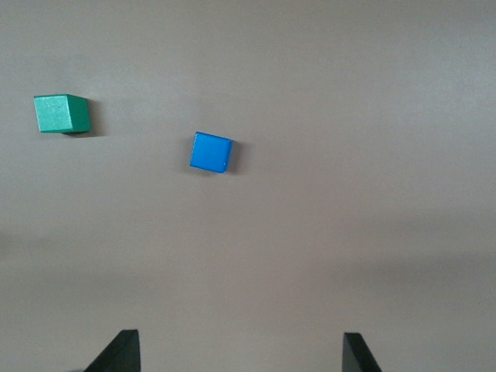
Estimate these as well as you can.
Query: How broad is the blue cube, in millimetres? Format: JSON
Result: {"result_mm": 56}
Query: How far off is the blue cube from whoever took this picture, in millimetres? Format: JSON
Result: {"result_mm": 493}
